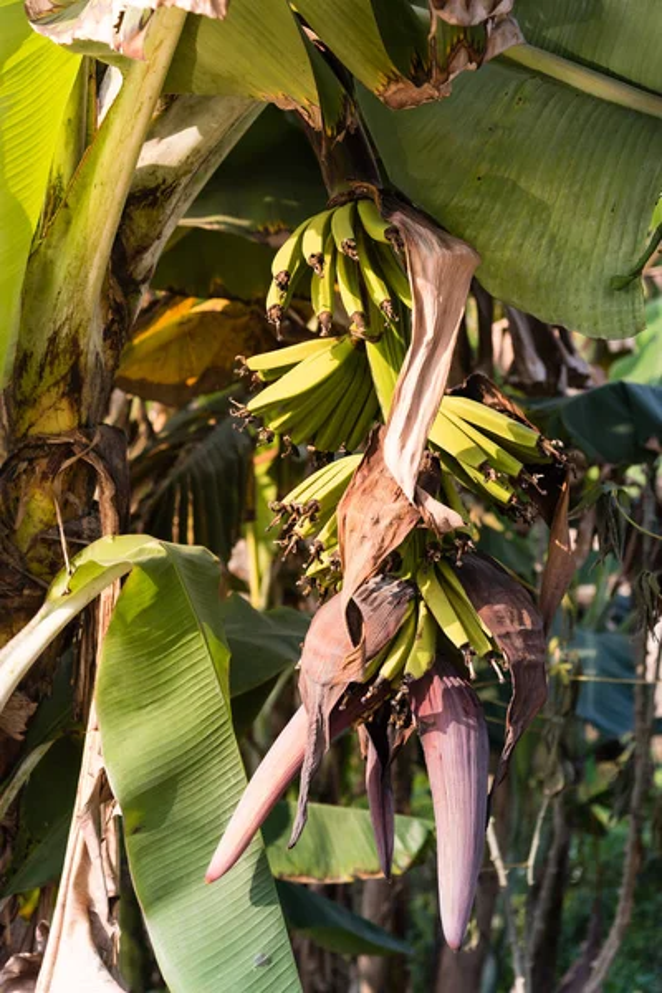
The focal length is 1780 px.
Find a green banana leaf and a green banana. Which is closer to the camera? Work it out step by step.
Green banana leaf: at (338, 844), depth ~ 260.3 cm
Green banana: at (303, 376), depth ~ 172.4 cm
Comparison: 172.4 < 260.3
Closer to the camera: green banana
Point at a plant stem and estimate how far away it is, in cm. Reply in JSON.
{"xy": [85, 257], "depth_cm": 198.5}
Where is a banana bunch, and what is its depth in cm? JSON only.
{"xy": [434, 629], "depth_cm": 159.5}
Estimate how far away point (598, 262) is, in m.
1.882
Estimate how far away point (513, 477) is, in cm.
166.5
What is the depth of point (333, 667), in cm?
151.8
